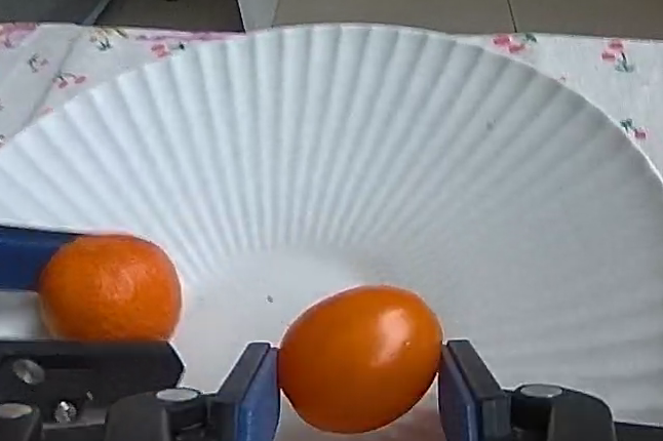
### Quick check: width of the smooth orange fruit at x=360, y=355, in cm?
3.3 cm

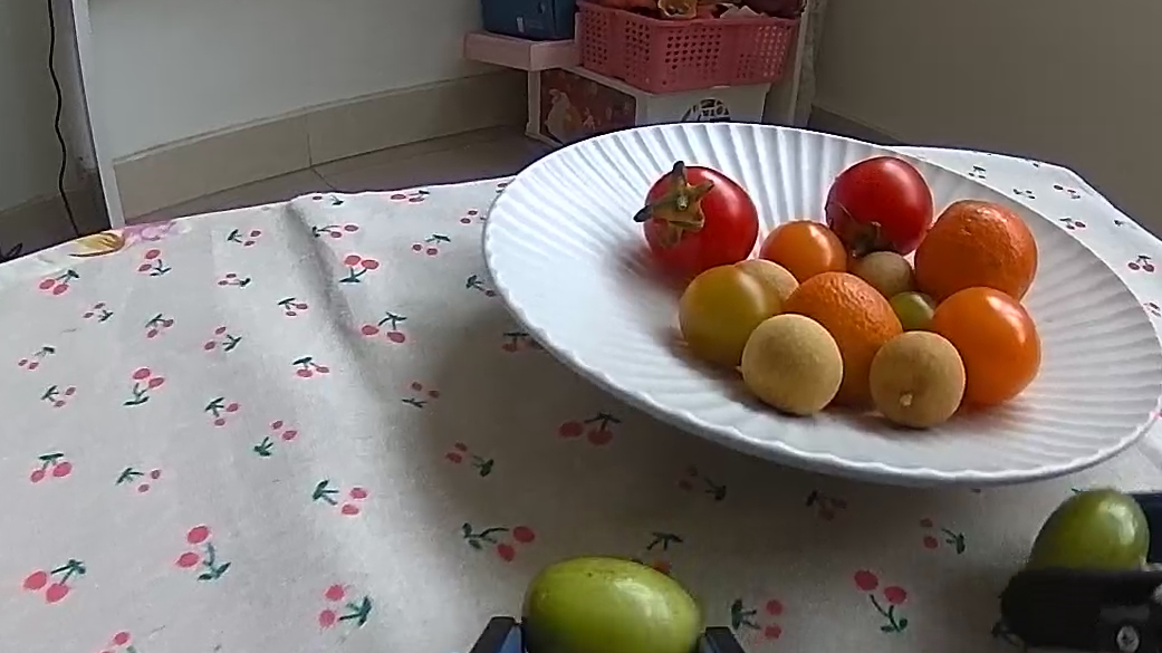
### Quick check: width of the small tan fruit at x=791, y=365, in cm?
2.5 cm

